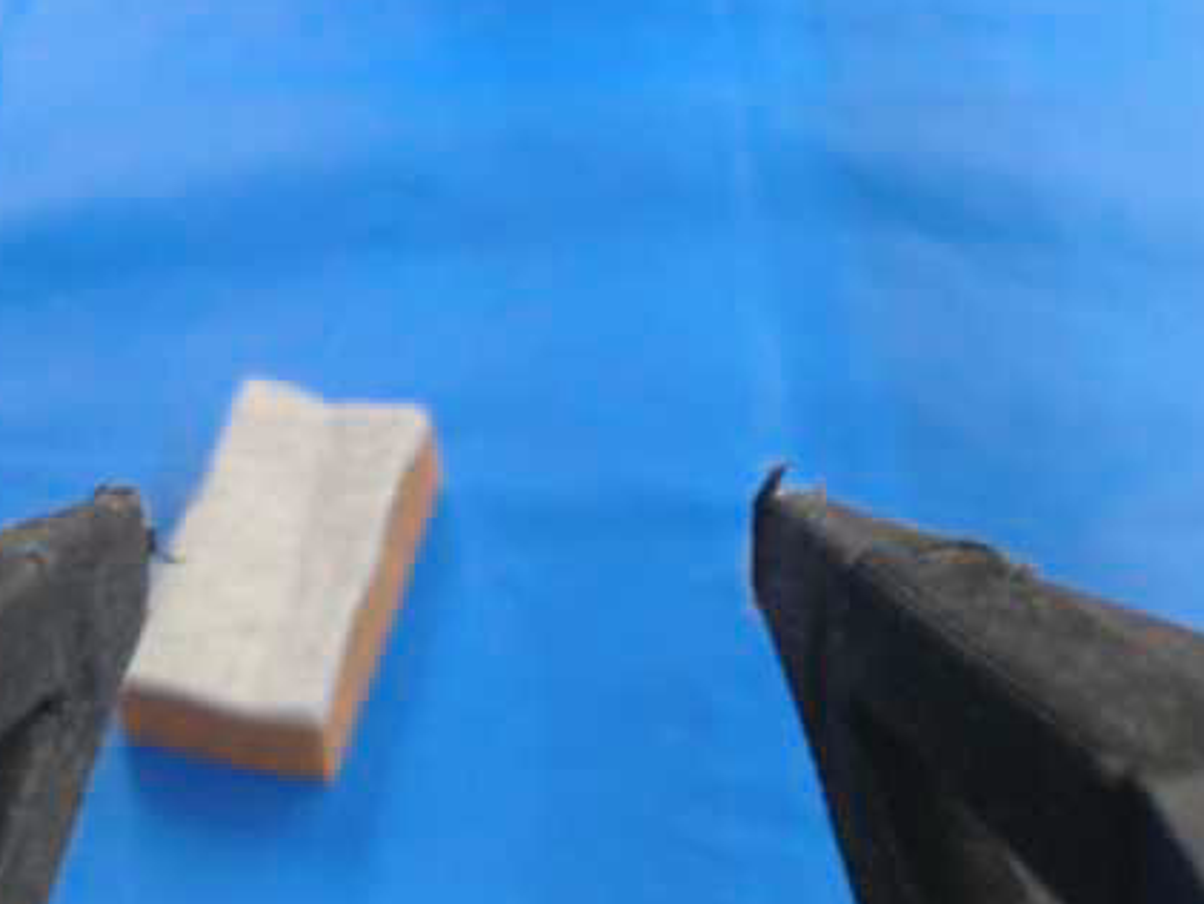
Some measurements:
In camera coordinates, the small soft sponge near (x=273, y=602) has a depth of 18.0 in.
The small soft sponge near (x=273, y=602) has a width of 2.4 in.
